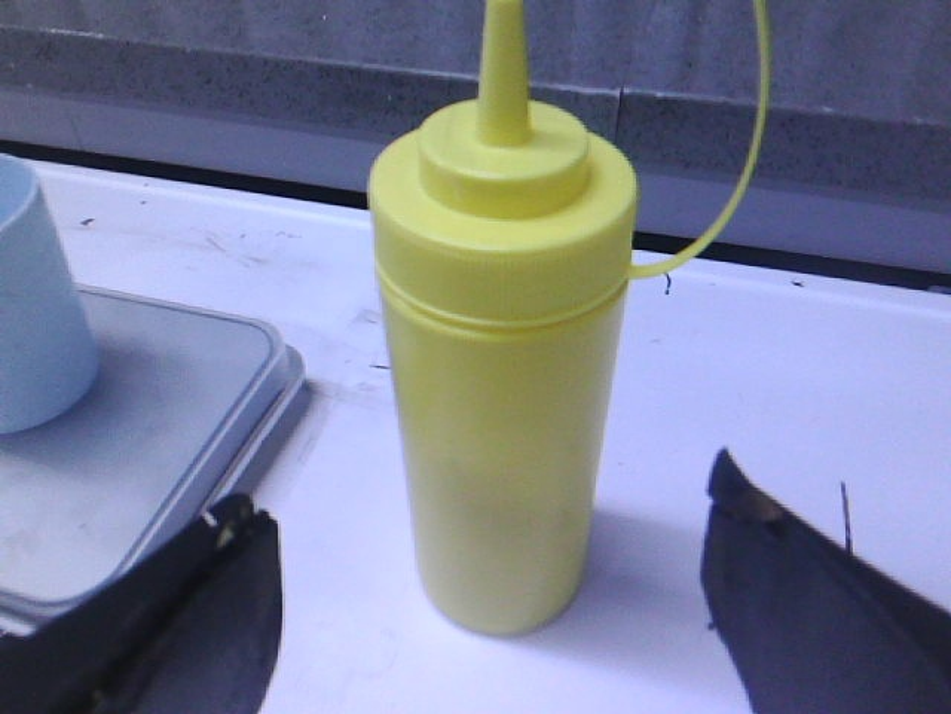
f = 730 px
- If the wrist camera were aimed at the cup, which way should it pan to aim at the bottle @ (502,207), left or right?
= right
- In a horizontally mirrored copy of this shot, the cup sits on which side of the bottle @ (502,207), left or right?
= right
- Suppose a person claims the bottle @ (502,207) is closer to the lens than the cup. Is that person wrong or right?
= right
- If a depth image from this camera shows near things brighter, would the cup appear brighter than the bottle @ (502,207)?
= no
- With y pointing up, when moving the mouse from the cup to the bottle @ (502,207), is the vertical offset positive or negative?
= positive
